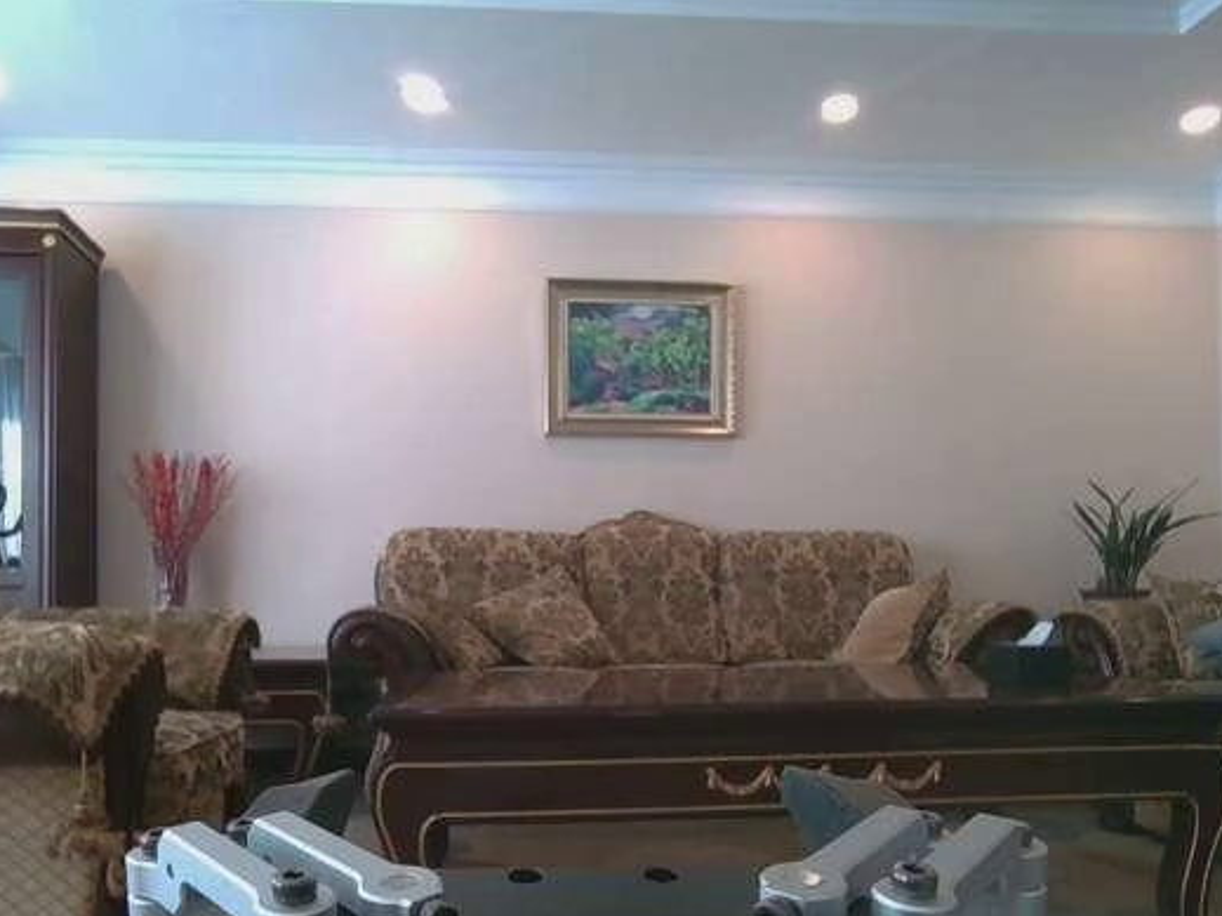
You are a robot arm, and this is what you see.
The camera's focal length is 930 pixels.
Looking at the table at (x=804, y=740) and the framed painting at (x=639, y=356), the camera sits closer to the table.
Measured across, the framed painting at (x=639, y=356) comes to 808 millimeters.
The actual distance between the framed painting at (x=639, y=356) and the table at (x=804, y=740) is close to 2469 millimeters.
